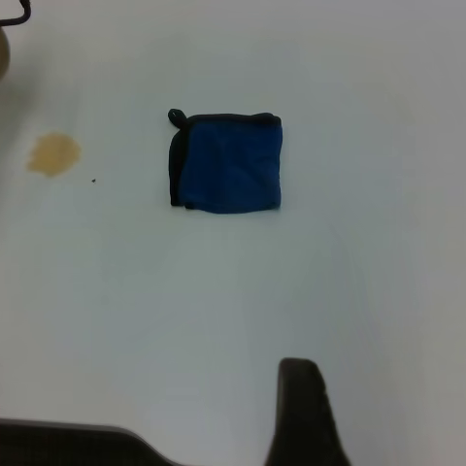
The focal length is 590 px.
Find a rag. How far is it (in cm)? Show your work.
Position in the image: (227, 163)
Opposite edges: (169, 160), (279, 163)
Size in the image = √((279 - 169)² + (163 - 160)²) = 110 px
Actual size ≈ 10.8 cm
Distance = focal length × actual size / size in the image = 590 × 10.8 / 110 = 57.9 cm
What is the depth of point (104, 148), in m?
0.609
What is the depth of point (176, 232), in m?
0.553
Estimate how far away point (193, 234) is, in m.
0.551
